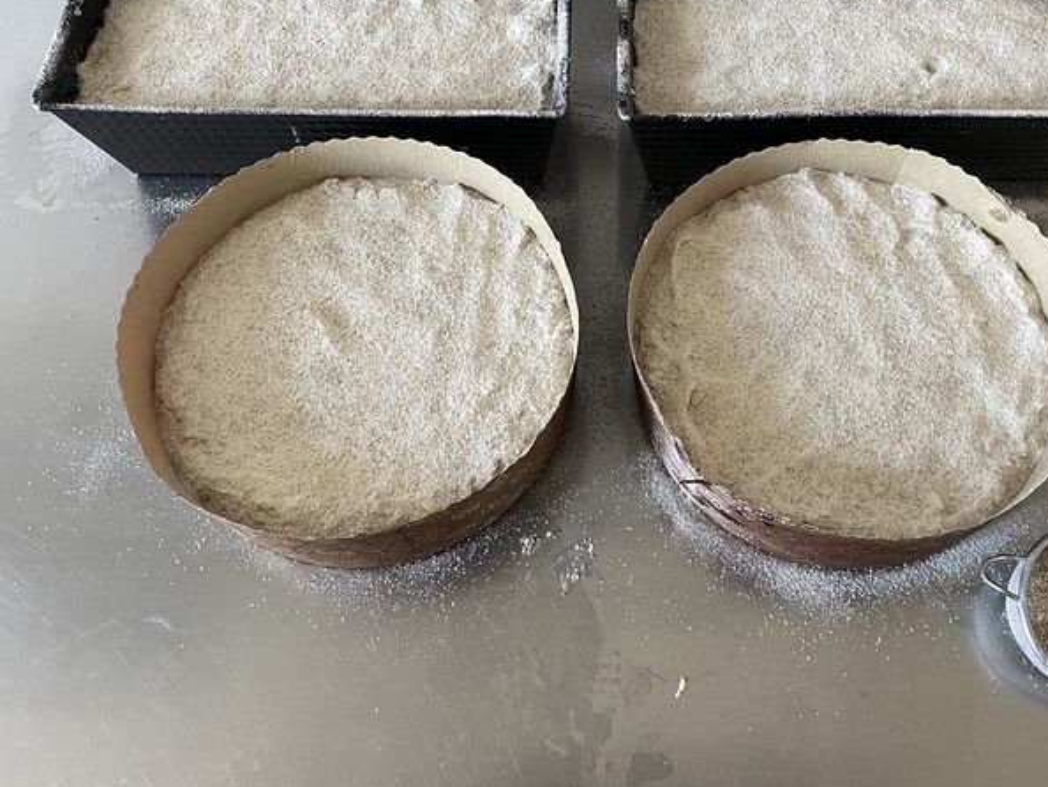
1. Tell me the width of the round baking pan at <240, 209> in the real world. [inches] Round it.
8
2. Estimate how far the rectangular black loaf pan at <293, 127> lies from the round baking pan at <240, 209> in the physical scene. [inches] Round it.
2
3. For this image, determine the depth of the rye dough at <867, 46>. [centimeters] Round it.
63
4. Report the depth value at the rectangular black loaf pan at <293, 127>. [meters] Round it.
0.60
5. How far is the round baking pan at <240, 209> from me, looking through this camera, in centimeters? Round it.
60
